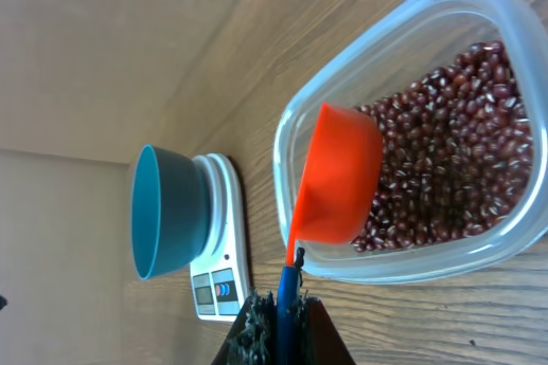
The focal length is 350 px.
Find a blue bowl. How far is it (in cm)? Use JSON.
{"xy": [169, 204], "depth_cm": 36.6}
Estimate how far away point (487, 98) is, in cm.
16.6
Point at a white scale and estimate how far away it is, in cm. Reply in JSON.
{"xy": [218, 269], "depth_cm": 42.9}
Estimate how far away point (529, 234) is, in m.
0.11
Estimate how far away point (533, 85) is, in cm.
10.8
